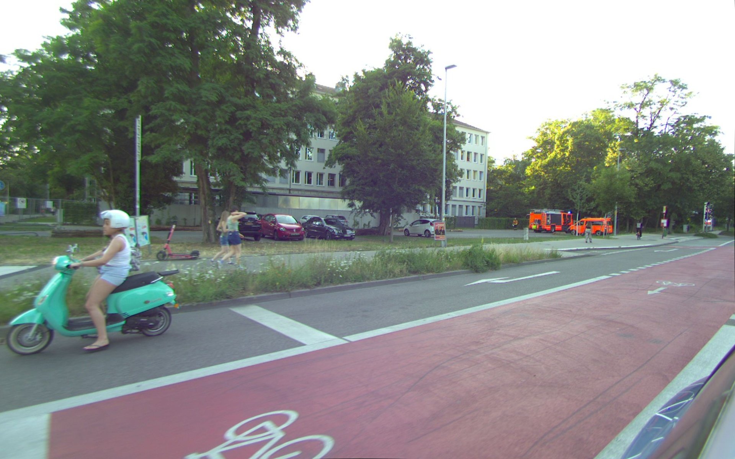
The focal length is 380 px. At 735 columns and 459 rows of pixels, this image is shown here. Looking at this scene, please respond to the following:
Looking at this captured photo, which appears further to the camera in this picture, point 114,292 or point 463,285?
point 463,285

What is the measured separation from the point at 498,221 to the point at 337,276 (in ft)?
182

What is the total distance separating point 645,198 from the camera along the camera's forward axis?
169 feet

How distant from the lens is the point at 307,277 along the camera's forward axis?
8504 millimetres

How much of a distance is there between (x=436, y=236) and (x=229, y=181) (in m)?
10.3

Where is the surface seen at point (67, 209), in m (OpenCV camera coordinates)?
(-23.07, -1.16, 29.77)

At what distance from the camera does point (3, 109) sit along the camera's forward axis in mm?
16013

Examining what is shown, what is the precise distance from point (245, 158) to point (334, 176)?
122ft

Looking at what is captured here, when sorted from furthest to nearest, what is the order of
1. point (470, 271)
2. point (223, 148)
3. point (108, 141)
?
point (108, 141), point (223, 148), point (470, 271)

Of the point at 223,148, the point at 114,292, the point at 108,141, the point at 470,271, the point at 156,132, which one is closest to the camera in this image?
the point at 114,292

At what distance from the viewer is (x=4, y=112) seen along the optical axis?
52.0 feet

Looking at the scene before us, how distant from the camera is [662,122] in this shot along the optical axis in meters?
51.6

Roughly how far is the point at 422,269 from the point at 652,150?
54.4 metres

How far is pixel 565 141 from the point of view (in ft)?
212

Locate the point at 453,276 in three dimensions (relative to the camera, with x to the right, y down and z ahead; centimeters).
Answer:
(265, 143, 1104)

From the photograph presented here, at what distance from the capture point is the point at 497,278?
10415 mm

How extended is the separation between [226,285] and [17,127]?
15.2 meters

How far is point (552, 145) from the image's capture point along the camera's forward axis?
237 ft

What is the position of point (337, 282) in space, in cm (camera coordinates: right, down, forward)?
(-59, 131, 899)

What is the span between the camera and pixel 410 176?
21.5 metres

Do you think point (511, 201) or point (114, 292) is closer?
point (114, 292)

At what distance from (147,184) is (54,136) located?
4074 mm

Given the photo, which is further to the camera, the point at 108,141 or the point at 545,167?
the point at 545,167
